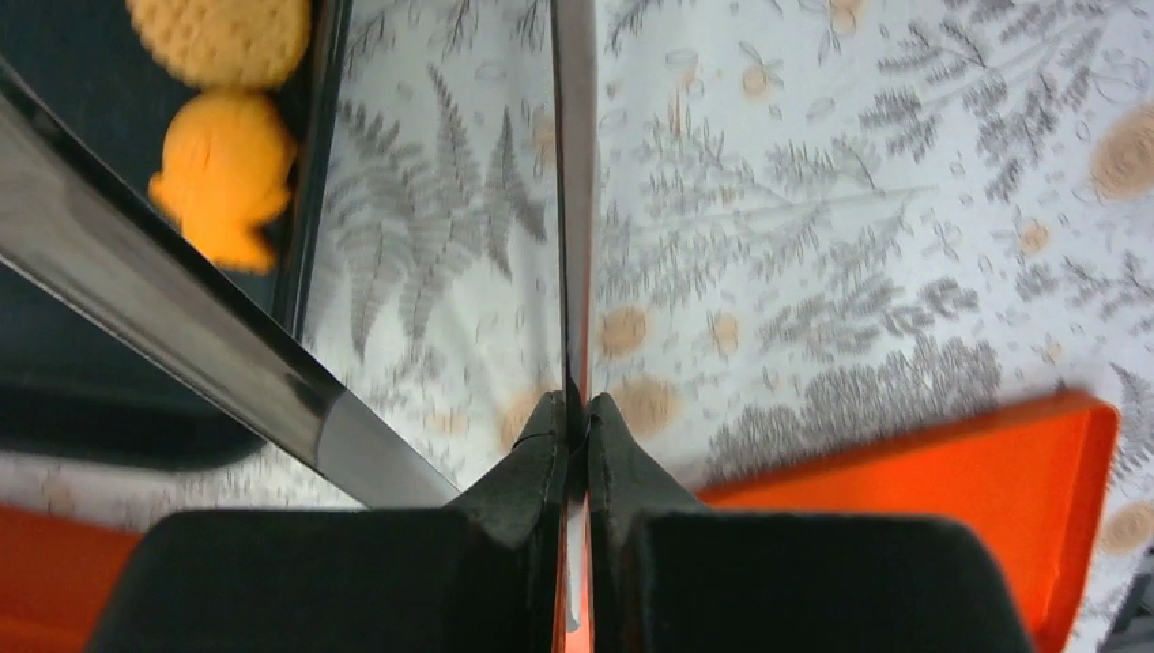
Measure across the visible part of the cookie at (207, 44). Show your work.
Physical size ≈ 4.5 cm
Edges: (143, 44), (306, 44)
Size in the image = 306 - 143 = 163 px
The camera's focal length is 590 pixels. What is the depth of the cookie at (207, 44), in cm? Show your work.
Depth = focal length · physical size / size in the image = 590 · 4.5 / 163 = 16.3 cm
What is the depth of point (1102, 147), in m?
0.247
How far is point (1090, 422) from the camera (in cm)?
30.7
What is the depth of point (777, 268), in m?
0.245
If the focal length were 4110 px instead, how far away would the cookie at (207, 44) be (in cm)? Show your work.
Depth = focal length · physical size / size in the image = 4110 · 4.5 / 163 = 113.5 cm
